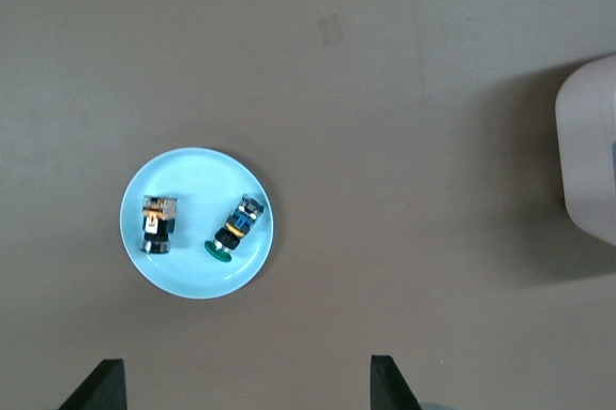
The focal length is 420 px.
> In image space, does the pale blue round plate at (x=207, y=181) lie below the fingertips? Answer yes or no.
no
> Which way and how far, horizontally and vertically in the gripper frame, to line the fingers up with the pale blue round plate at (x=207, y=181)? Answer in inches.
2.9 in left, 2.5 in up
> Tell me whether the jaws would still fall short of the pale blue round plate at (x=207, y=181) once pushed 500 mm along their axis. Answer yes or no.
no
